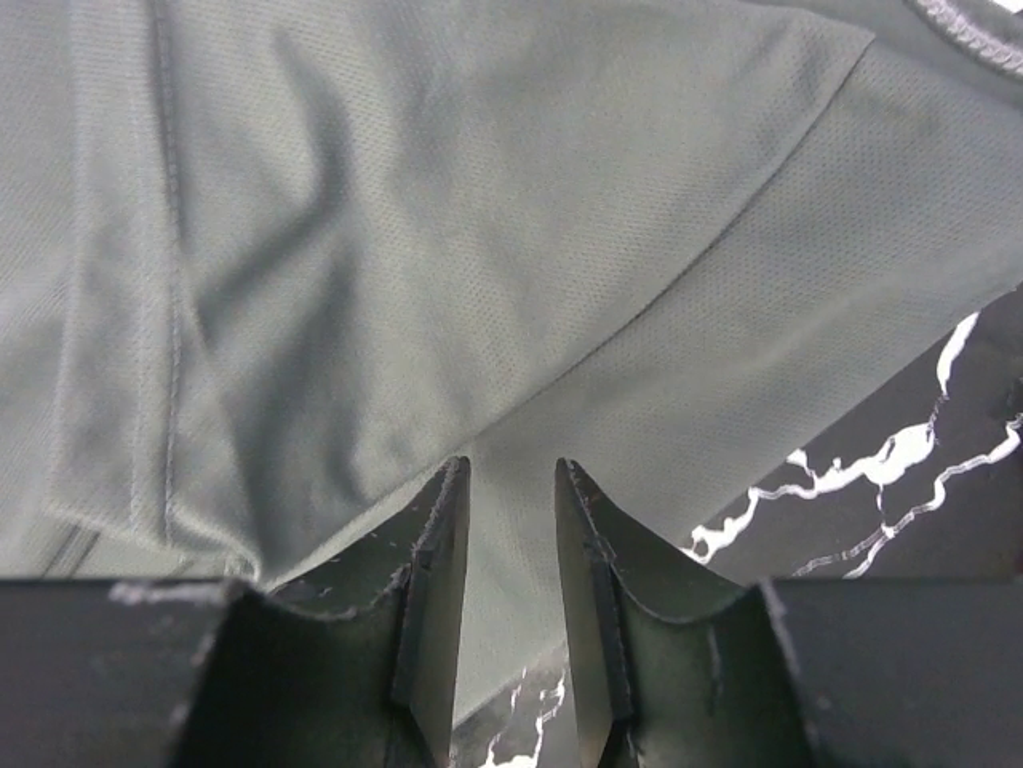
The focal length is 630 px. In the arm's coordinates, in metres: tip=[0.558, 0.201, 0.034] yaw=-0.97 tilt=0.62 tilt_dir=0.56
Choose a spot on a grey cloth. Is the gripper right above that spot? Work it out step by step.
Grey cloth: pixel (328, 247)
Spot straight below the gripper: (509, 444)
Error right in the picture: about -0.044 m
Error up in the picture: about 0.052 m
Picture right, in the arm's axes = (cos(yaw), sin(yaw)) = (cos(-0.97), sin(-0.97)) = (0.565, -0.825)
Picture up, in the arm's axes = (-sin(yaw), cos(yaw)) = (0.825, 0.565)
Move = error right * picture right + error up * picture up = -0.044 * (0.565, -0.825) + 0.052 * (0.825, 0.565) = (0.018, 0.066) m
Goal = tip + move = (0.558, 0.201) + (0.018, 0.066) = (0.576, 0.267) m
Length of the move = sqrt(0.018^2 + 0.066^2) = 0.068 m
Lined up (within 0.02 m)? 0.068 >= 0.02, so no
